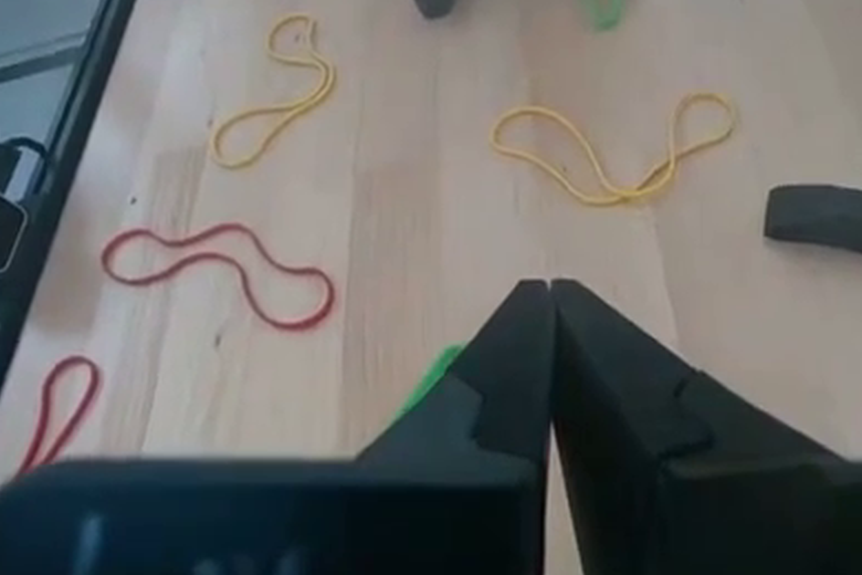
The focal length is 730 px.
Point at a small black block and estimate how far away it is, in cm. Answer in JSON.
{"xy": [856, 220], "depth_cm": 26.7}
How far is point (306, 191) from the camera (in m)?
0.373
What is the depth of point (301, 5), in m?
0.463
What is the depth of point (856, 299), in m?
0.267
